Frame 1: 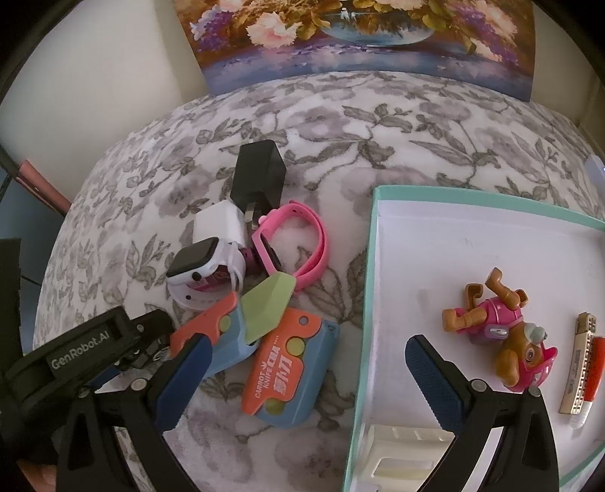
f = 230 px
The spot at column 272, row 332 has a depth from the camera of 12.7 centimetres.
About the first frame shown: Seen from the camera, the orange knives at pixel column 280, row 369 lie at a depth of 11.9 centimetres.
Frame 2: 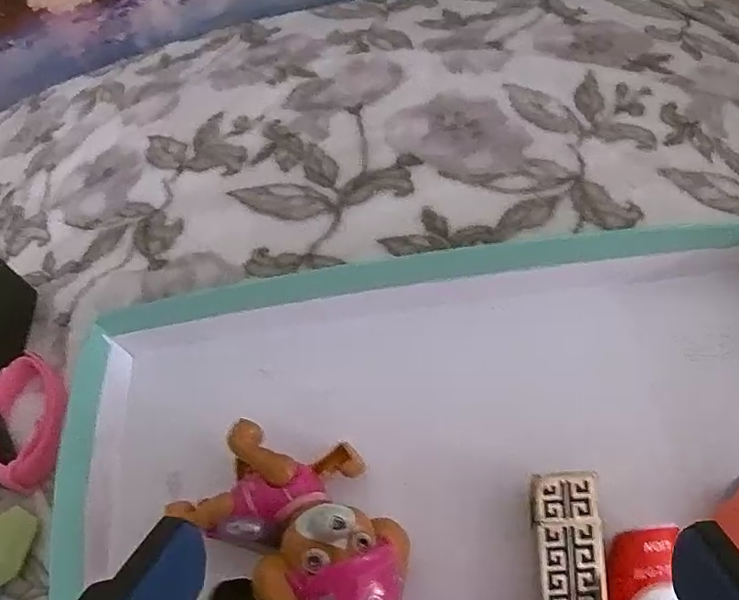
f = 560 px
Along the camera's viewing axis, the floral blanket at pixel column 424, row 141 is 27.9 centimetres out.
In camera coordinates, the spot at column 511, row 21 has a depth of 33.7 centimetres.
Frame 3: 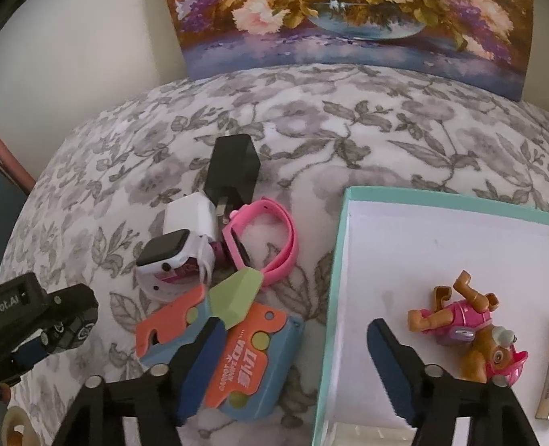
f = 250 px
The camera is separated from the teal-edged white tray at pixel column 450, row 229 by 14.8 centimetres.
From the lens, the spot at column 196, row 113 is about 31.1 centimetres away.
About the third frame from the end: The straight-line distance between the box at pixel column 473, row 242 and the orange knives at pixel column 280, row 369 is 15.3 centimetres.
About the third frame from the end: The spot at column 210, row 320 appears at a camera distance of 13.3 centimetres.
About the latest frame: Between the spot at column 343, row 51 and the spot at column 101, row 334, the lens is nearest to the spot at column 101, row 334.
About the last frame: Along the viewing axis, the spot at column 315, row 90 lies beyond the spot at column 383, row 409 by 17.6 centimetres.
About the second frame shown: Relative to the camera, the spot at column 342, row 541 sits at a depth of 14.7 centimetres.
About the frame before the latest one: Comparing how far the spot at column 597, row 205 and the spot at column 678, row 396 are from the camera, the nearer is the spot at column 678, row 396.
